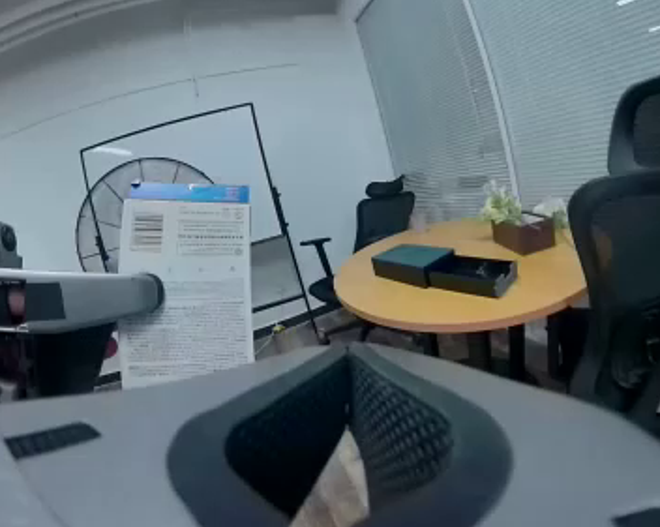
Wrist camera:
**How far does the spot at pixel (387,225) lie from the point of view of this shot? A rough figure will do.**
About 6 feet from the camera.

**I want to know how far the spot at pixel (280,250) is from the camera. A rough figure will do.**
Around 7 feet.

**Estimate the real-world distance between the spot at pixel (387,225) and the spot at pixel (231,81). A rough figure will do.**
Close to 5 feet.

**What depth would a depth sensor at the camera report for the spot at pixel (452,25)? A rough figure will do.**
Roughly 3 feet from the viewpoint.

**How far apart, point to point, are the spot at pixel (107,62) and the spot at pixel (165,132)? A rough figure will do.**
~3 feet

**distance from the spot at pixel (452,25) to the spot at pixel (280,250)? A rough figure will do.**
It's about 6 feet.

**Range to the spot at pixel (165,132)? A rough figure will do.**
Approximately 5 feet.

